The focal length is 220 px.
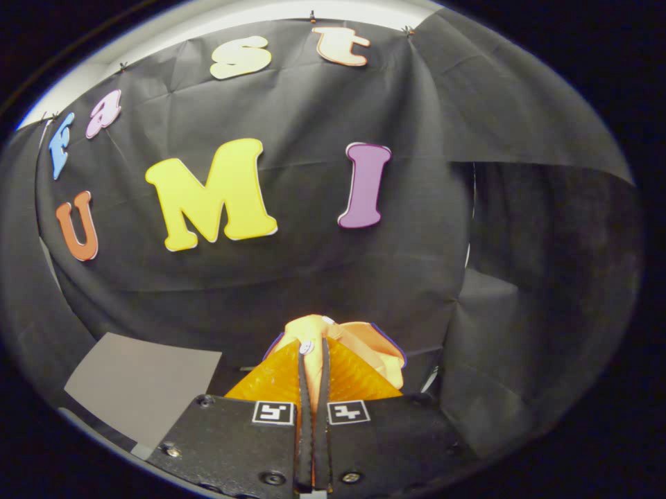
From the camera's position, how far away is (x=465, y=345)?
63.1cm

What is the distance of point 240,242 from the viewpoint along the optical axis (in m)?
0.596

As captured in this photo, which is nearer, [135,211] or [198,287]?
[135,211]

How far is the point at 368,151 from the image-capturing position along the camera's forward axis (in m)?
0.548

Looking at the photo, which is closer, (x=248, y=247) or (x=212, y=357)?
(x=212, y=357)

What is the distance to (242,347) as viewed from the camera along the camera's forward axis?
30.34 inches

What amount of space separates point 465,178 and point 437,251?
289 mm

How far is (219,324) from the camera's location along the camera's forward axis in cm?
70.1

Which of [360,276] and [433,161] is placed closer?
[433,161]

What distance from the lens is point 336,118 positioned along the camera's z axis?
493mm

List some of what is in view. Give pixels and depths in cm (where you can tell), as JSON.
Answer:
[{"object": "black booth wall", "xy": [282, 276], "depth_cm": 67.3}, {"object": "pale grey sheet", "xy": [143, 384]}]

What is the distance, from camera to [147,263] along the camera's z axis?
546mm

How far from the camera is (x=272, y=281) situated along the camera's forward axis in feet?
2.206

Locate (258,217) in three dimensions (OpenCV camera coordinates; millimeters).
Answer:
(-199, -100, 572)

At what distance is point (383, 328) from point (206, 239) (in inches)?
28.63

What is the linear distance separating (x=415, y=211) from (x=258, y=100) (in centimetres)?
57.8

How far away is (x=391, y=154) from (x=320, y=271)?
0.455 metres

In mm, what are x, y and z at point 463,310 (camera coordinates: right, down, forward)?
(470, 247, 671)
